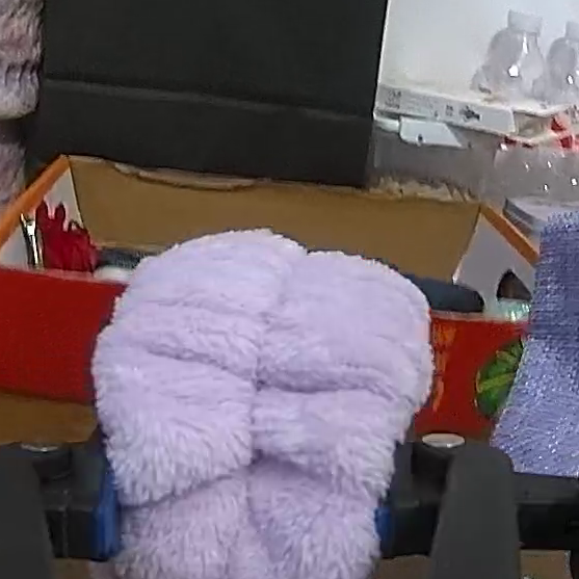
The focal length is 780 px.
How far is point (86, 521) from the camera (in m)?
0.10
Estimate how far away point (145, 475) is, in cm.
10.5
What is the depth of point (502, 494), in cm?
8.9
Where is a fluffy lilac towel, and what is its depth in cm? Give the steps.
Location: (265, 358)
Edge pixels: (99, 428), (410, 426)
Size in the image = sqrt((410 - 99)^2 + (428 - 426)^2) = 311 px
Actual size ≈ 4.7 cm
Depth = focal length * actual size / size in the image = 780 * 4.7 / 311 = 11.8 cm
